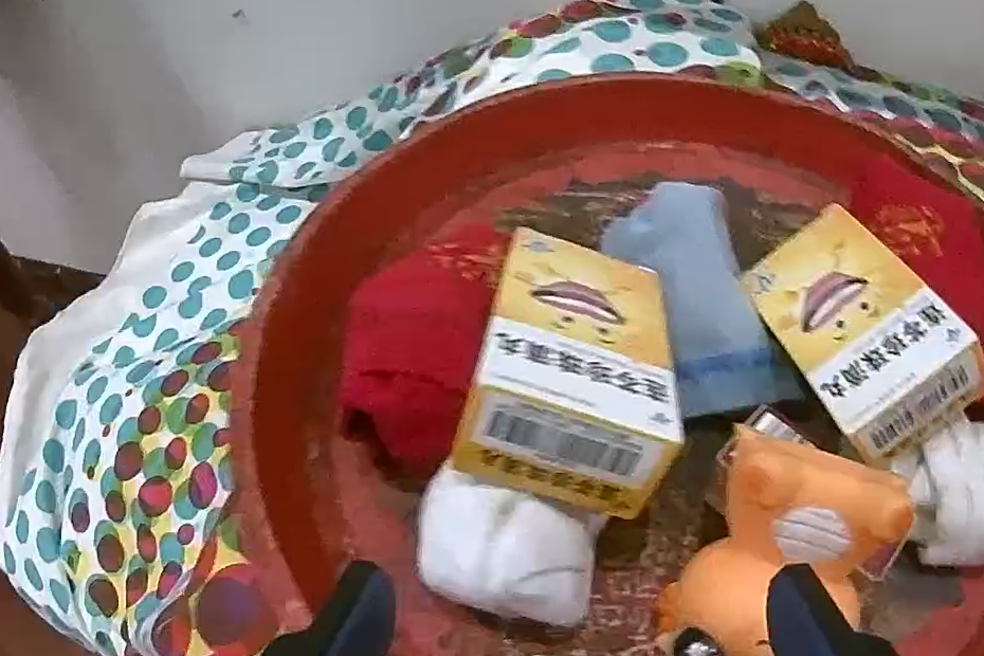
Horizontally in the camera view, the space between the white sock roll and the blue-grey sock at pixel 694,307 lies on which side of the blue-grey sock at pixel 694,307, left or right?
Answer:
Left
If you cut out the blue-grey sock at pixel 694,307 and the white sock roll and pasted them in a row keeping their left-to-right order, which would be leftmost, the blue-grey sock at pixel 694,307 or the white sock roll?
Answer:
The white sock roll
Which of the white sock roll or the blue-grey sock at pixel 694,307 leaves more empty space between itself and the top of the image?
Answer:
The white sock roll
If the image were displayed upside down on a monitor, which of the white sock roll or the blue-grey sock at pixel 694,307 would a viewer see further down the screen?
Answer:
The blue-grey sock
